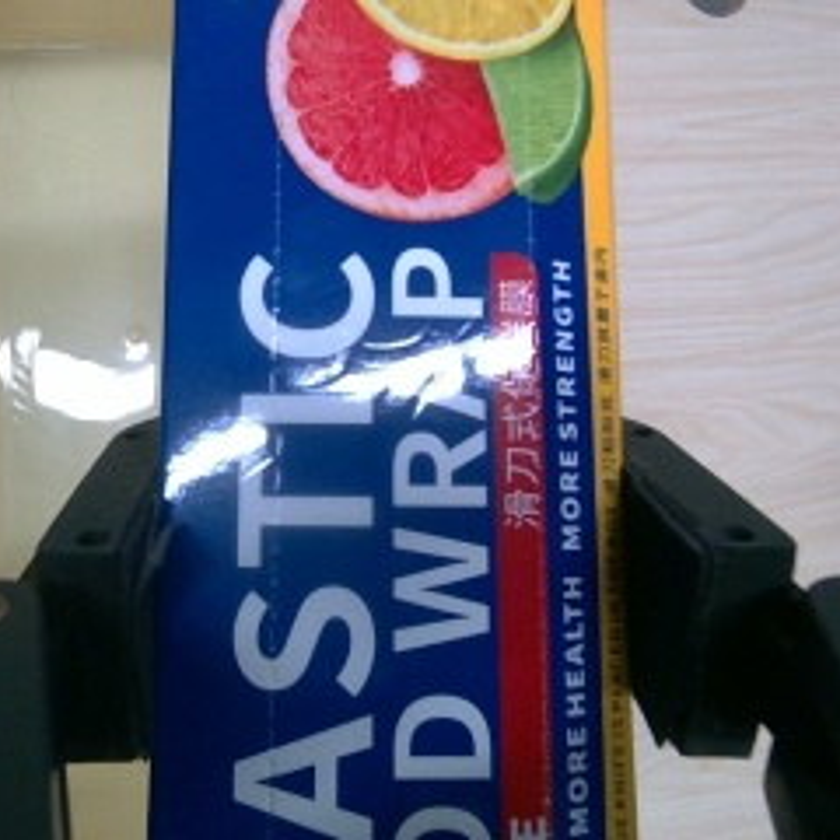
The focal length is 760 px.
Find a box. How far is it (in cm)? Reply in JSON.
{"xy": [390, 435], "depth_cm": 8.5}
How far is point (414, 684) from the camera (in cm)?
8.1
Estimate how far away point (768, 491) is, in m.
0.425
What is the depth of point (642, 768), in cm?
39.6
